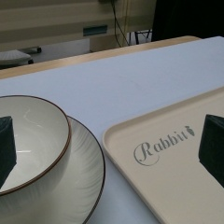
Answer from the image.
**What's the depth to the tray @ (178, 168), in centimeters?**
23.0

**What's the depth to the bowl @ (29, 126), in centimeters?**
19.2

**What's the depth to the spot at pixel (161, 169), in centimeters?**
22.7

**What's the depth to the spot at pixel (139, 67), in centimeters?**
44.9

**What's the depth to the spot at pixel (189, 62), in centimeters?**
48.9

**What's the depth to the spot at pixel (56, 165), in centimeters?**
13.2

